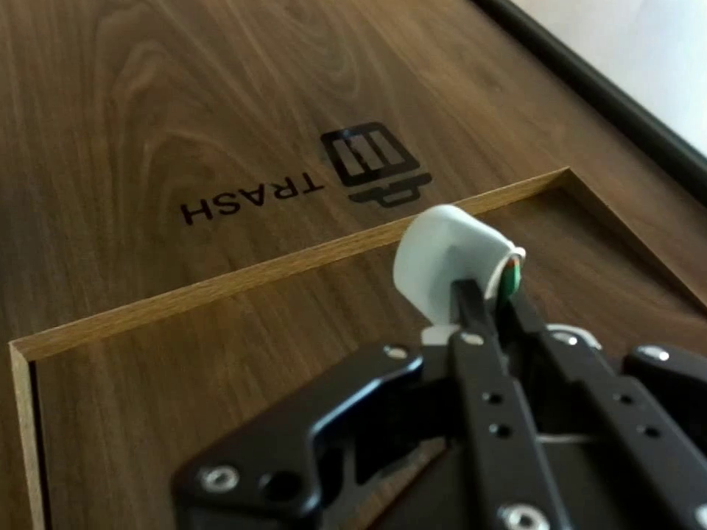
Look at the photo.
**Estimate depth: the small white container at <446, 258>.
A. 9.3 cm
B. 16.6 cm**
B

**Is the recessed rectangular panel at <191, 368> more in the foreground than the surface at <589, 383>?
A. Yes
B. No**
B

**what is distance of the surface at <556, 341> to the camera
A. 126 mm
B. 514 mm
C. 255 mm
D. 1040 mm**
A

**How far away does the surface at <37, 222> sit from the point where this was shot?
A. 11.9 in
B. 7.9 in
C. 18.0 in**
A

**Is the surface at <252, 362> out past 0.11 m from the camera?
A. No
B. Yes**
B

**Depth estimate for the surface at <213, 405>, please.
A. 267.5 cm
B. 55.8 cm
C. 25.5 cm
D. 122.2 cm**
C

